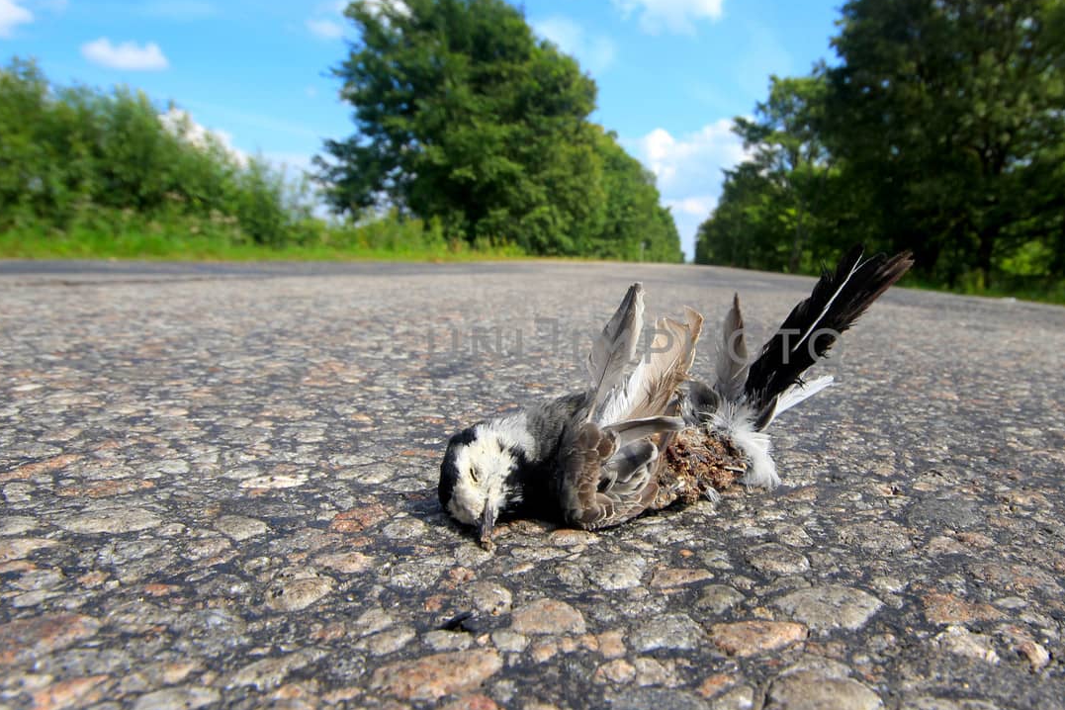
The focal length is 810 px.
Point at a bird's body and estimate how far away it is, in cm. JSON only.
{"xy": [657, 415], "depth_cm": 25.2}
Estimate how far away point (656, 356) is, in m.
0.260
